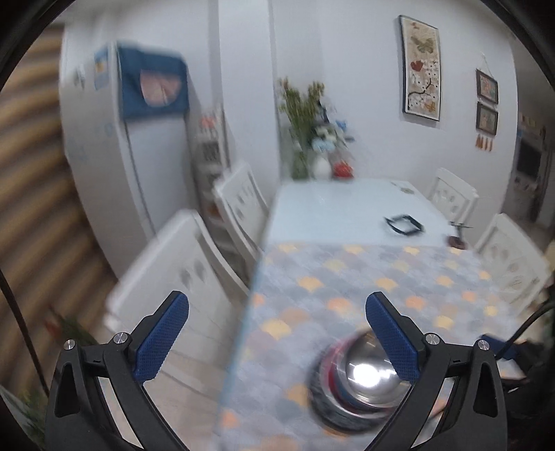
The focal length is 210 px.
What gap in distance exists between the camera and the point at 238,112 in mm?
854

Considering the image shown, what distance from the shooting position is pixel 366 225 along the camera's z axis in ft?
2.323

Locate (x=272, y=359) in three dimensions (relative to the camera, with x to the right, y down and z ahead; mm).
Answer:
(-6, 228, 332)

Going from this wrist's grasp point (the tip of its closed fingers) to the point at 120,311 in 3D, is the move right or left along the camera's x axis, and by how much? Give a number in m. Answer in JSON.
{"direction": "left", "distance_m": 0.243}

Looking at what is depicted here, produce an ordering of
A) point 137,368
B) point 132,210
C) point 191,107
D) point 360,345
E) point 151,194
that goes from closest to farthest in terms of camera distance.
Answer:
point 137,368
point 360,345
point 132,210
point 151,194
point 191,107

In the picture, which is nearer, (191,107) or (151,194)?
(151,194)

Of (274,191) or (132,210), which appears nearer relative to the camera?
(132,210)

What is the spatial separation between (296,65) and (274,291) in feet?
3.484

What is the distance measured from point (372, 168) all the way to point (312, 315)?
3.275 ft

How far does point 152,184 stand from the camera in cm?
84.7

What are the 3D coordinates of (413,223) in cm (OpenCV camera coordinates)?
(51.9, -3.0, 68.0)

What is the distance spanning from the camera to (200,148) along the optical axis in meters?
1.126

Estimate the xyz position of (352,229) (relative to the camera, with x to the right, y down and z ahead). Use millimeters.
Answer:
(261, -8, 689)

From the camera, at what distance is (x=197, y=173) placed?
120.0 centimetres

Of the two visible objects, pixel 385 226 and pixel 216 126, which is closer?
pixel 385 226

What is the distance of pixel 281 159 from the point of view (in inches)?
43.50

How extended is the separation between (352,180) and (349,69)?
24.58 inches

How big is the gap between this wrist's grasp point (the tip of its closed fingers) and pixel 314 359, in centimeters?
28.5

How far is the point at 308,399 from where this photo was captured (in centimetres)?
26.3

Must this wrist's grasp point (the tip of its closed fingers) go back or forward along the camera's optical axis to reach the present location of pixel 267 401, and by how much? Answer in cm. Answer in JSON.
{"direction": "forward", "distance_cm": 13.3}

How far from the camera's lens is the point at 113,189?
2.373 ft

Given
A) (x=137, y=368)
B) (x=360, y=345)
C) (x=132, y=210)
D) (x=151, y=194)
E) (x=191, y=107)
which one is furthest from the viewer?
(x=191, y=107)

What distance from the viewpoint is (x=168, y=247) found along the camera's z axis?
396 mm

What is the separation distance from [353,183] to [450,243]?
598mm

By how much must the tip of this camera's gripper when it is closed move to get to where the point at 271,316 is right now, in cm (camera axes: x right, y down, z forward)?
(-0.9, 14.0, 28.1)

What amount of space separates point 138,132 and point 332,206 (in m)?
0.874

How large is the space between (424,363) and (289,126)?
1097mm
